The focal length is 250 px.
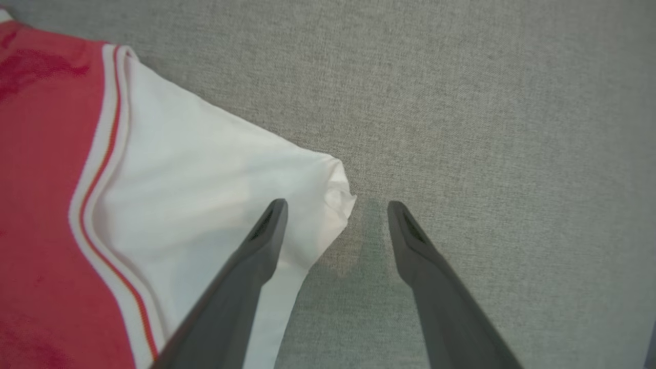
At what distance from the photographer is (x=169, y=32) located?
0.118m

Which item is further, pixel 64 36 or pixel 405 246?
pixel 64 36

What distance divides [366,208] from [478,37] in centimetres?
11.7

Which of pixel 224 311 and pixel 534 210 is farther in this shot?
pixel 534 210

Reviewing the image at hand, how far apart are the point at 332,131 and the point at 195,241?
0.084m

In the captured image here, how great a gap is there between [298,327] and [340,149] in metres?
0.093

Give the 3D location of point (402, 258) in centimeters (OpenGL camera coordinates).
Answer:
(2.6, -2.6, -8.5)

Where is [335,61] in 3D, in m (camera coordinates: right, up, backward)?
(0.004, 0.062, -0.128)

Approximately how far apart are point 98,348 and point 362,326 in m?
0.128

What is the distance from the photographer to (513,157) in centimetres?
14.3

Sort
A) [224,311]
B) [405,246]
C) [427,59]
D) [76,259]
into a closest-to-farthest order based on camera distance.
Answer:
[224,311] → [405,246] → [76,259] → [427,59]

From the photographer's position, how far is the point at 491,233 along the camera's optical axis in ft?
0.462

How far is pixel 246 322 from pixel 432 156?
0.379 feet

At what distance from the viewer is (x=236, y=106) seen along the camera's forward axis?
0.121m

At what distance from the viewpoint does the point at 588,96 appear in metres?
0.153

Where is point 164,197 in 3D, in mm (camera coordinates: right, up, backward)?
(-73, -7, -112)

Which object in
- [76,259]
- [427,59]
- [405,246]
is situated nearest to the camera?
[405,246]

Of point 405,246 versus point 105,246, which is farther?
point 105,246

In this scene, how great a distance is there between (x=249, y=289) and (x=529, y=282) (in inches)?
6.49

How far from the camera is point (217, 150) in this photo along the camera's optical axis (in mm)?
113

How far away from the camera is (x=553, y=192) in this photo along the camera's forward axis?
0.148 m

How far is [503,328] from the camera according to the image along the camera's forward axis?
5.70 inches

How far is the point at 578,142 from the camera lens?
0.151 m
